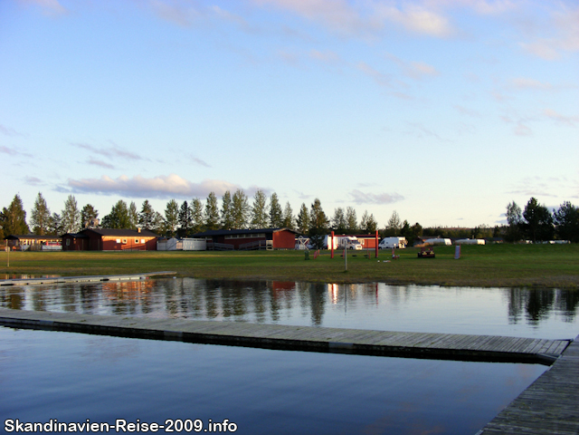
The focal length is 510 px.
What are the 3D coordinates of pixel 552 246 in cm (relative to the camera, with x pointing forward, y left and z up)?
(7338, -3810, -426)

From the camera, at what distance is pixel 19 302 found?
75.6ft

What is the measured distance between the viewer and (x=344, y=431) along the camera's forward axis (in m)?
7.84

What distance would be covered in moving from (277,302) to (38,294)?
513 inches

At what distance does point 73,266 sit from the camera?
49.3 metres

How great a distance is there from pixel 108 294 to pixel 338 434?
21489 mm

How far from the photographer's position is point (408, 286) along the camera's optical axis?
28.9m

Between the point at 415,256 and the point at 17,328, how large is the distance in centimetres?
5506

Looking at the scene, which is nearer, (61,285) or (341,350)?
(341,350)

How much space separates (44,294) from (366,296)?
16741 mm

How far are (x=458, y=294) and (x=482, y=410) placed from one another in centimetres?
1753

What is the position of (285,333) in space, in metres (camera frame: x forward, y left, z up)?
(14.25, 0.11, -3.27)

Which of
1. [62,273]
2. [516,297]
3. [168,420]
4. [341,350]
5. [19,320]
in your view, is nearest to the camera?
[168,420]

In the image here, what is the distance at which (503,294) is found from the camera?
24.7 metres

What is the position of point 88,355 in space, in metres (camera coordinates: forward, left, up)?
(12.84, 5.11, -3.50)

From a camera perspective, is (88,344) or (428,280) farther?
(428,280)

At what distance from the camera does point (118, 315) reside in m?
18.2

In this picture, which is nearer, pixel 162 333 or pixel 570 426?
pixel 570 426

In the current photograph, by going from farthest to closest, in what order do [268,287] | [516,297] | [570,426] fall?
[268,287]
[516,297]
[570,426]

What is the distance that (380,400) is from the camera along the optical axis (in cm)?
930

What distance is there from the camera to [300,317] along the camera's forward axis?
18.0 meters

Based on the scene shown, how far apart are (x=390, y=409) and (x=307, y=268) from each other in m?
33.0

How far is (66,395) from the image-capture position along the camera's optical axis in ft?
31.6
